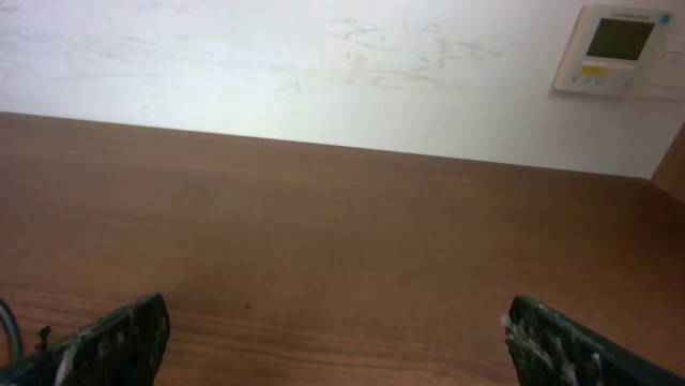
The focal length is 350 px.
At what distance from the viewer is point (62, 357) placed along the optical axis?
0.06m

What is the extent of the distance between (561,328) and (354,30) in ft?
1.76

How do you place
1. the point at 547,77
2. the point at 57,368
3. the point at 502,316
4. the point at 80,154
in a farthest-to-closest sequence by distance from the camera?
the point at 547,77
the point at 80,154
the point at 502,316
the point at 57,368

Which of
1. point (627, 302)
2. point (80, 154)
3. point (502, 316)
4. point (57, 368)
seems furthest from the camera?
point (80, 154)

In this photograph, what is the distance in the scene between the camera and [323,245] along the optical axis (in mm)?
389

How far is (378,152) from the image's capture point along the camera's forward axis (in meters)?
0.62

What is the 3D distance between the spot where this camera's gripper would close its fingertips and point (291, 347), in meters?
0.20

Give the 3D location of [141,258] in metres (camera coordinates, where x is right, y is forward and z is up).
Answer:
(-0.196, 0.342, -0.067)

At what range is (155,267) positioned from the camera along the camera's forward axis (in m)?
0.33

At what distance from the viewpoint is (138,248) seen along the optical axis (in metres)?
0.36

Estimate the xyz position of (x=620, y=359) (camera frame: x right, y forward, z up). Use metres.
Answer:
(0.050, 0.061, -0.030)

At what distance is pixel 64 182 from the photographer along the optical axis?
0.45m

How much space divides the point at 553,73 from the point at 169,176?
609 millimetres

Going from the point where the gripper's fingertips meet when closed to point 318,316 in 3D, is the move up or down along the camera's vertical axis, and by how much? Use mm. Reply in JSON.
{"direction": "down", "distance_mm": 74}

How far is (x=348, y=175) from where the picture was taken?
535 mm

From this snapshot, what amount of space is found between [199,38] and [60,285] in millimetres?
404

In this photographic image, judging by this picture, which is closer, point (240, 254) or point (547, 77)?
point (240, 254)

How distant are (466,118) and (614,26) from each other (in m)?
0.24

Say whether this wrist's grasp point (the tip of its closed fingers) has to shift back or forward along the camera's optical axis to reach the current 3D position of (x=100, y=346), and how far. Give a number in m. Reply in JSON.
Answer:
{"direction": "back", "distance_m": 0.027}

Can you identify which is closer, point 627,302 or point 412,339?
point 412,339

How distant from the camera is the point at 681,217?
20.64 inches

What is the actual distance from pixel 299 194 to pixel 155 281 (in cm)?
20.9

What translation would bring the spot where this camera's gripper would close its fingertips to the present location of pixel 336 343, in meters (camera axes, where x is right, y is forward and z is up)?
(-0.002, 0.187, -0.089)

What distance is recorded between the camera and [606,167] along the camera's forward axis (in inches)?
24.65

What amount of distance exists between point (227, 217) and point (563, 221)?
45.0 cm

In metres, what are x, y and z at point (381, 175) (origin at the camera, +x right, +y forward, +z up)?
(0.066, 0.545, 0.025)

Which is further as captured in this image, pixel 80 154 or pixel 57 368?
pixel 80 154
